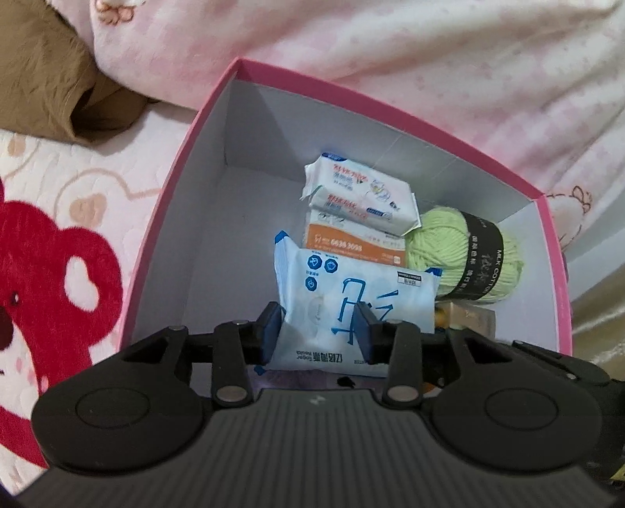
When the spot at pixel (370, 213) and the spot at pixel (225, 369) are compared by distance to the camera, the closer is the spot at pixel (225, 369).
The spot at pixel (346, 140) and the spot at pixel (370, 213) sit about 55 millimeters from each other.
The distance between the camera and the spot at pixel (474, 133) comes out to 215 millimeters.
Going straight from the spot at pixel (202, 225) to the spot at pixel (474, 133) covers 236 millimeters.
Seen from the camera, the spot at pixel (346, 140) lies at a depth of 199 millimeters.
